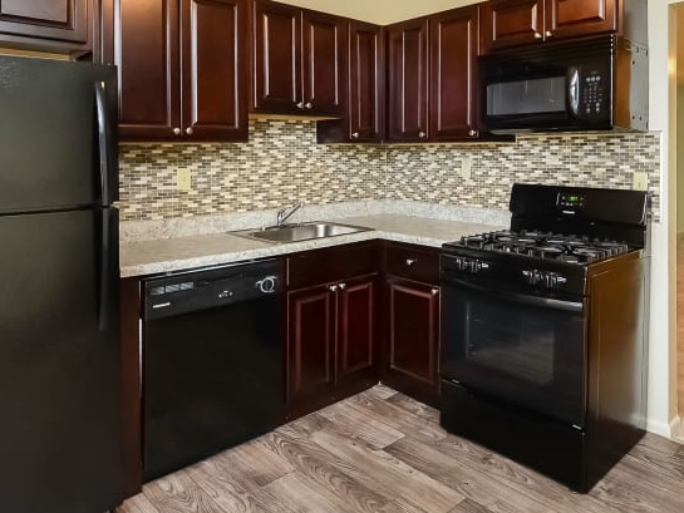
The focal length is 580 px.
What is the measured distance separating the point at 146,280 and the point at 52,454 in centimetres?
67

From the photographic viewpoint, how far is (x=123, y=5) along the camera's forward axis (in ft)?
8.52

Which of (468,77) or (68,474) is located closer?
(68,474)

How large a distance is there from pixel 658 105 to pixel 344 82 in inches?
67.5

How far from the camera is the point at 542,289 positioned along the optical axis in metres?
2.30

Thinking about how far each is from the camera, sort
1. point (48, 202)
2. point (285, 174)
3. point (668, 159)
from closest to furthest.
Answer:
point (48, 202) → point (668, 159) → point (285, 174)

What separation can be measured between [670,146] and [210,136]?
2146 millimetres

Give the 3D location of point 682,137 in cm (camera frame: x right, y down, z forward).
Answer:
(520, -183, 815)

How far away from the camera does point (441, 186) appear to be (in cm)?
369

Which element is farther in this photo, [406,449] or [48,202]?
[406,449]

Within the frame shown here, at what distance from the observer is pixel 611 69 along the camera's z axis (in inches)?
89.5

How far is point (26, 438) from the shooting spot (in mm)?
2107

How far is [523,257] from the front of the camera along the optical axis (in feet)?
7.76

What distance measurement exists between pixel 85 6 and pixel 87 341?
1.34 m

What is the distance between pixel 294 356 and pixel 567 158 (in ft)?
5.66

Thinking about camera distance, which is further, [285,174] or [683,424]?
[285,174]

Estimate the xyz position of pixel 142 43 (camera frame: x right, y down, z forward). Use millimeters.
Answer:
(-819, -909, 2649)

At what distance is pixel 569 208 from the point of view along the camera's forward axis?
2.81 meters

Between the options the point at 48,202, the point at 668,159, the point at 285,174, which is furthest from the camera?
the point at 285,174

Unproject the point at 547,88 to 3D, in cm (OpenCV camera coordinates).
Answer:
(94, -77, 252)

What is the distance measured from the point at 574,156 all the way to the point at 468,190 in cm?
76

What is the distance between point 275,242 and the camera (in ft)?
9.38

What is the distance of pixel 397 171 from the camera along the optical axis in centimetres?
402
